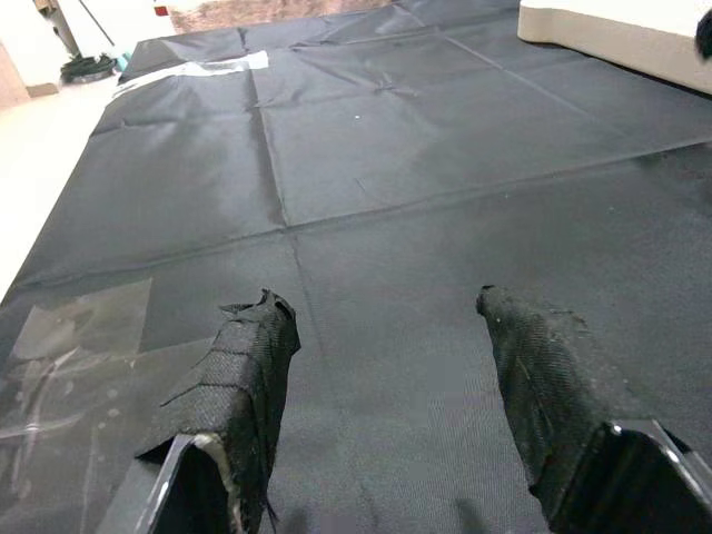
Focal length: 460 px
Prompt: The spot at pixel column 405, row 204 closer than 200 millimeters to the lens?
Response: no

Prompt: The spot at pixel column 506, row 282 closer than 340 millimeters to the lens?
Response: yes

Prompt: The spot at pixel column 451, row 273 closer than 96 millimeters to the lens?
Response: no

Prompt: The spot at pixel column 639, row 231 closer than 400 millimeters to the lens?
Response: yes

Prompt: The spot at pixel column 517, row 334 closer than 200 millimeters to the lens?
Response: yes

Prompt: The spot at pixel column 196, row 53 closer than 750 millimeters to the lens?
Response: yes

